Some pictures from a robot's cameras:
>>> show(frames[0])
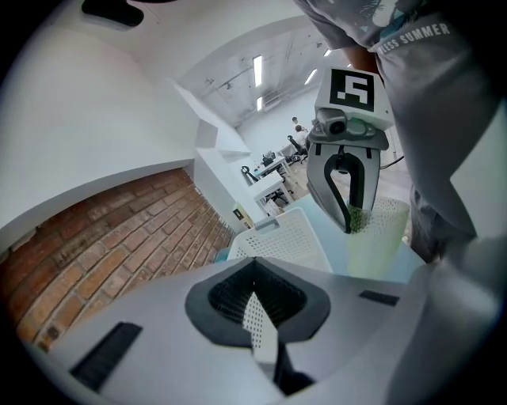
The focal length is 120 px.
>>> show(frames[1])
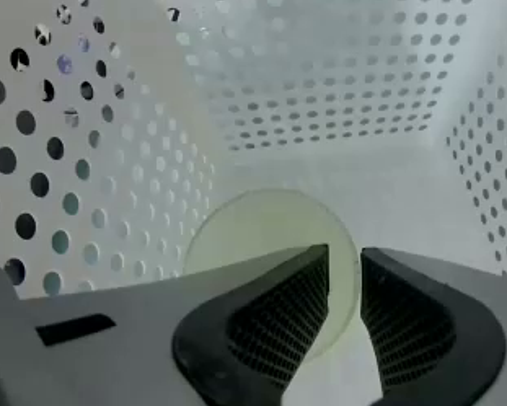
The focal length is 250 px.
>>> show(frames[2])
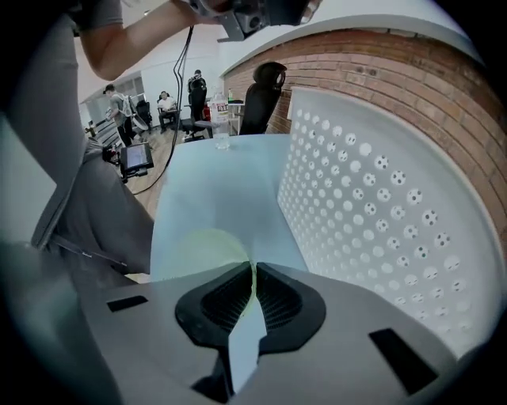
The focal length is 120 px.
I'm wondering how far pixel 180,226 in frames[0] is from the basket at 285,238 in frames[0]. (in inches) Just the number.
21.5
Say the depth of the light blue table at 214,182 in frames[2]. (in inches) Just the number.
12.3
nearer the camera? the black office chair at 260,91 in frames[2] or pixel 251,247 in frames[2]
pixel 251,247 in frames[2]
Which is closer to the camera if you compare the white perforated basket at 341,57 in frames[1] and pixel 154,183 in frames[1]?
white perforated basket at 341,57 in frames[1]
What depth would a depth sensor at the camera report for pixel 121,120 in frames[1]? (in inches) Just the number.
5.4
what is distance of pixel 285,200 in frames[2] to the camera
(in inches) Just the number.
9.1
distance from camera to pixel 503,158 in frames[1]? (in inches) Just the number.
4.4
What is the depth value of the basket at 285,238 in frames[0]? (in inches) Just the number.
15.3
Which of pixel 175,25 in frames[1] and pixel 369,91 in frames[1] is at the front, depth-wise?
pixel 175,25 in frames[1]
